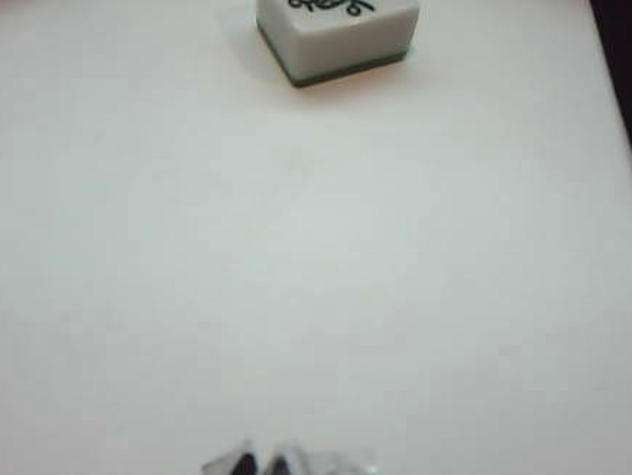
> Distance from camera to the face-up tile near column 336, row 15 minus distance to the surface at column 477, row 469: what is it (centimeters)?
4 cm
